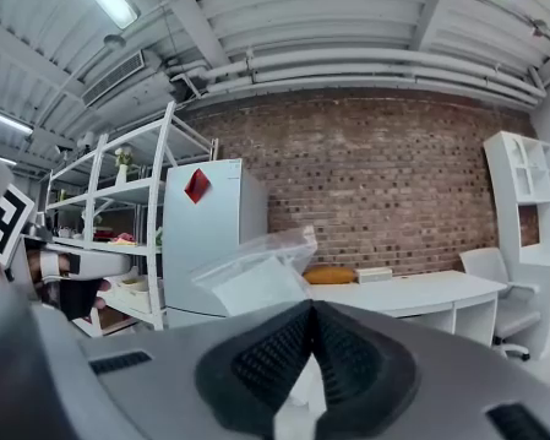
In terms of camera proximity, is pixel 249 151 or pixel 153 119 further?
pixel 153 119

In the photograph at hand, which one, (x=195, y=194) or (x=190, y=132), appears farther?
(x=190, y=132)

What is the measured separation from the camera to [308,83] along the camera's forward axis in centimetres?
158.0

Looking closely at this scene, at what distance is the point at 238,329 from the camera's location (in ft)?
0.259

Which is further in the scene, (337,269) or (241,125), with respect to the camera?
(241,125)

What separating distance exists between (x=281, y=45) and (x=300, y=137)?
40.53 inches

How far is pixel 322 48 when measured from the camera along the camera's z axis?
1425mm

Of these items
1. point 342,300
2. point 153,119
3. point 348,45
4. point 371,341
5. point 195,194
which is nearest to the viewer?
point 371,341

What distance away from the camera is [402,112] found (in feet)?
4.434

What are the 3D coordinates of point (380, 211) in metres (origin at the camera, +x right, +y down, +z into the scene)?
(0.848, -0.065, 1.345)

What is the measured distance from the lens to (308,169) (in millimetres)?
1531

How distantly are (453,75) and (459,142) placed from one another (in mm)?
698

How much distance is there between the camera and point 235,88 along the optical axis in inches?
63.59

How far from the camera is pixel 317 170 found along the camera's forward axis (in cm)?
150.8

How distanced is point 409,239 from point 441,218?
36.9cm

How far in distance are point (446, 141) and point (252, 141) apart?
1.891 meters

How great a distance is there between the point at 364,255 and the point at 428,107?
165.7 cm

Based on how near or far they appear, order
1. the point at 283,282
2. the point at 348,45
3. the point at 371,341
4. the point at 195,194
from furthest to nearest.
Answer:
1. the point at 348,45
2. the point at 195,194
3. the point at 283,282
4. the point at 371,341

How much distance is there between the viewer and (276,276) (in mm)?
126

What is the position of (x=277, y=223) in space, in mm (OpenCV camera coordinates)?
(19, 31, 1560)

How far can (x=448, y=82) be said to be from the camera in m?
1.083

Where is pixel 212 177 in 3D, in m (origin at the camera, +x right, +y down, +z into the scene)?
(-0.354, -0.235, 1.035)

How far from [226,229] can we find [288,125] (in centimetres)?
118.4
